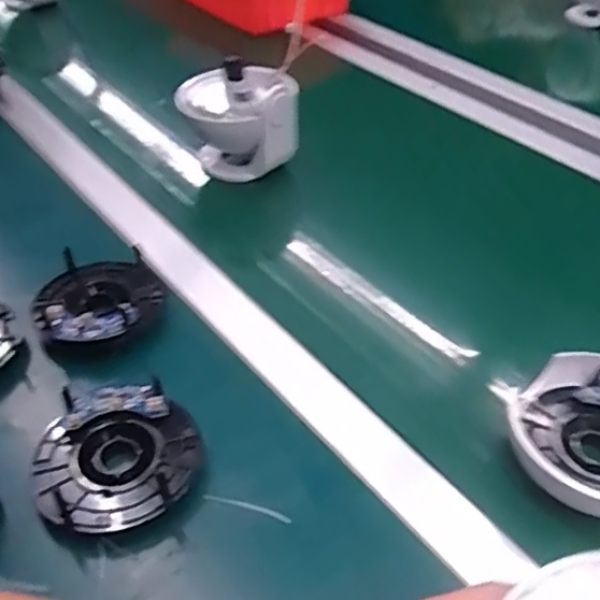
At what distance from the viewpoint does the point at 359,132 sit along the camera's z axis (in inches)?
28.75

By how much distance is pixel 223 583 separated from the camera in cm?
39.7

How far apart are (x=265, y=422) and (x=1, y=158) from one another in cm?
46.8

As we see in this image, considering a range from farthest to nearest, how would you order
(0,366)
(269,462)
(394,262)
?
(394,262), (0,366), (269,462)

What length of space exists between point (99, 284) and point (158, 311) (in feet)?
0.202

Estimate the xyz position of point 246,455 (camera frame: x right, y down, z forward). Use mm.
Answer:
(-35, 102, 439)

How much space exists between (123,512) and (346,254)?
0.477 metres

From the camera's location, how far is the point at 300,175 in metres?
0.725

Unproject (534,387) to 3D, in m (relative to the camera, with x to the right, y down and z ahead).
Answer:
(0.162, 0.060, 0.457)

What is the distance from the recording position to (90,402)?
438mm

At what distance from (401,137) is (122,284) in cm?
36.3

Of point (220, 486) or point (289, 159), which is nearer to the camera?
point (220, 486)

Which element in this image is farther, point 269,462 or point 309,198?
point 309,198

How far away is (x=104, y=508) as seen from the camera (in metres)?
0.392

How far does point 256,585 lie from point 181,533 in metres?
0.056

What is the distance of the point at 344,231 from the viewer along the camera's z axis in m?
0.784

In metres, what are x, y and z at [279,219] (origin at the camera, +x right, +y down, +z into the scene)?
(-0.024, -0.091, 0.763)

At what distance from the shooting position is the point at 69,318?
498 millimetres

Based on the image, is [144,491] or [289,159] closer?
[144,491]

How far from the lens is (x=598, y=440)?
1.427 ft

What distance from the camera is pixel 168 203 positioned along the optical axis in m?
0.768

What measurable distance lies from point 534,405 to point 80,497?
300 millimetres

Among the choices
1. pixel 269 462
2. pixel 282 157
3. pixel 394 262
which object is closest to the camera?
pixel 269 462
